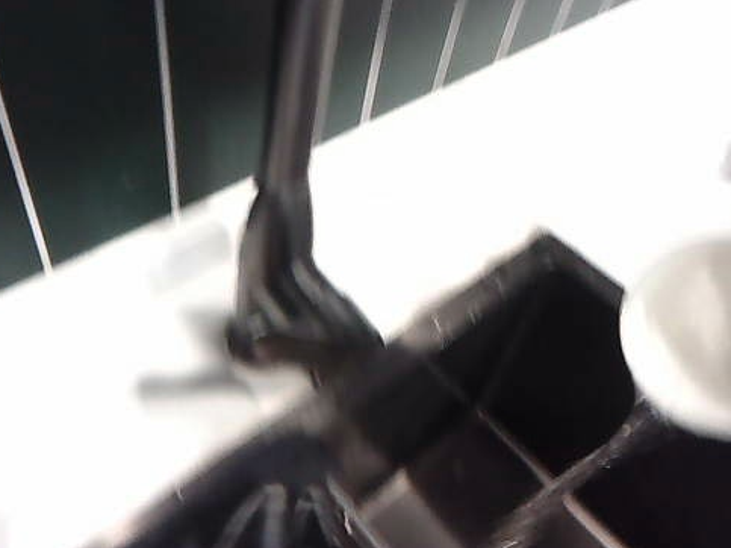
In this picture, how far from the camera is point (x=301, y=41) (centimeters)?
25.9
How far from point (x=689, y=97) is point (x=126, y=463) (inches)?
24.1
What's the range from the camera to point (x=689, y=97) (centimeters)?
68.2
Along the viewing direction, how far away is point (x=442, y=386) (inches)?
20.7
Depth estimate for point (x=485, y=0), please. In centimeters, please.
49.0
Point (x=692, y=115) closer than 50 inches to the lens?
Yes.
